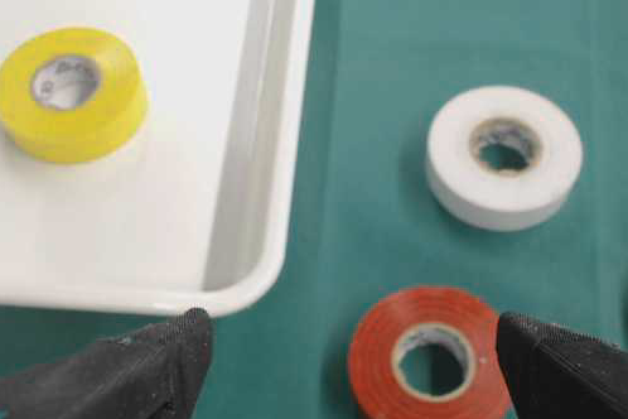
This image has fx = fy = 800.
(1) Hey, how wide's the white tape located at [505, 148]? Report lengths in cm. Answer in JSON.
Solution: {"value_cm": 7.7}
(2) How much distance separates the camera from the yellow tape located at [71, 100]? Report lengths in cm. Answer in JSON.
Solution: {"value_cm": 42.2}
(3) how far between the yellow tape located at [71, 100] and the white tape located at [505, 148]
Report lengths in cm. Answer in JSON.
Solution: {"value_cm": 23.0}
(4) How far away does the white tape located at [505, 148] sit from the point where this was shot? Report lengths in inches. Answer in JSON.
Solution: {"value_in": 16.6}
